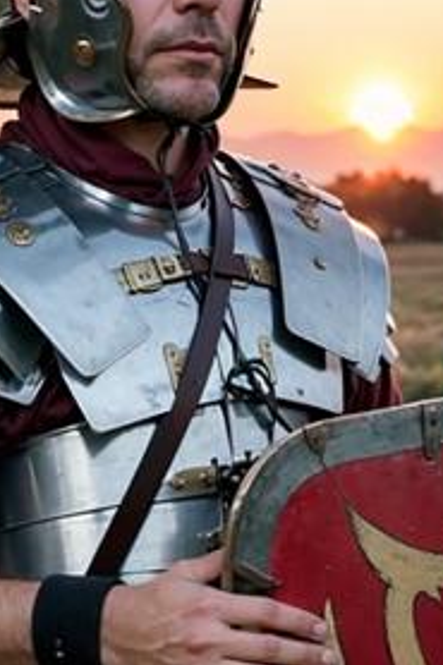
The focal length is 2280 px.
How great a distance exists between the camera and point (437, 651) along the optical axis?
2.65m

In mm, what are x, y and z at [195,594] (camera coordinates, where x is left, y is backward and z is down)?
(29, -2515, 290)

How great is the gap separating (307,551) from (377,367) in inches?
24.2

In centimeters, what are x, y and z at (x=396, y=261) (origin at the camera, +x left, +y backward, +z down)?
(-336, -4395, -136)

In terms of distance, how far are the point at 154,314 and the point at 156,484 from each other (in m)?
0.24

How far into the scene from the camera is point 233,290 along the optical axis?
2965 mm

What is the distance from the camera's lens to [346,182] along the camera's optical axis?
4570cm

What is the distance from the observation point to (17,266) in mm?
2782

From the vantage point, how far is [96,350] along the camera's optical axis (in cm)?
276

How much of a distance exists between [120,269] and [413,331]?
25.4 meters

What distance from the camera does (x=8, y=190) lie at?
2.90 m

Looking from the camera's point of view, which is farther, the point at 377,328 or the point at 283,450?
the point at 377,328

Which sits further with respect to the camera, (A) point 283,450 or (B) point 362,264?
(B) point 362,264

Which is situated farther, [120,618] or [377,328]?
[377,328]

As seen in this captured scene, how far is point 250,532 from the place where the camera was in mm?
2502

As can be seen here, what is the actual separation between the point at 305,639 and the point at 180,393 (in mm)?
396

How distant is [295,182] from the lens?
3.25 m

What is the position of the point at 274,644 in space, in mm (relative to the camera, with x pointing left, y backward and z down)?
(-58, -2490, 343)

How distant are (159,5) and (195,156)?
0.81ft

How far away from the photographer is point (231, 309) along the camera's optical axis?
2936 mm

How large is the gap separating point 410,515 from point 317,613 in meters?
0.17
